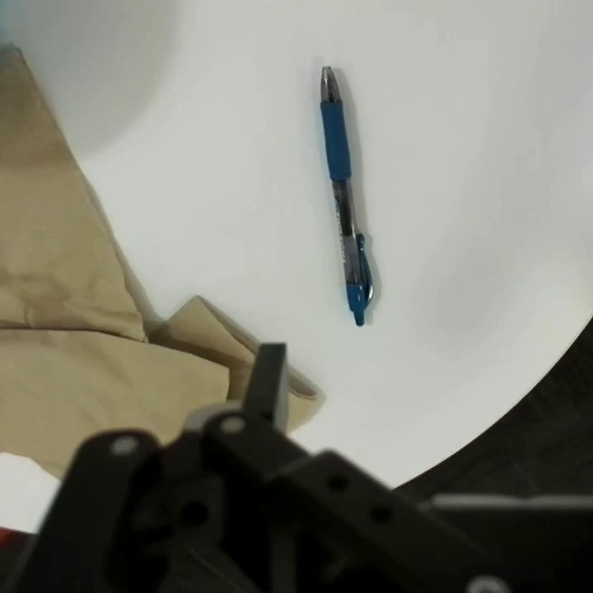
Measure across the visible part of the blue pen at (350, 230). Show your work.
Actual size ~ 14.4 cm
Edges: (326, 67), (364, 322)
Size in the image = sqrt((364 - 326)**2 + (322 - 67)**2) = 258 px
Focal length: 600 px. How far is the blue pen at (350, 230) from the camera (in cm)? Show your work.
Depth = focal length * actual size / size in the image = 600 * 14.4 / 258 = 33.5 cm
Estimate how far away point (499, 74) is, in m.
0.30
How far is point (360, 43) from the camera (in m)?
0.29
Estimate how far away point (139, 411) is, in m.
0.37
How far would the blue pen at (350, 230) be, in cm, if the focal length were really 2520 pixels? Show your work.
Depth = focal length * actual size / size in the image = 2520 * 14.4 / 258 = 140.7 cm
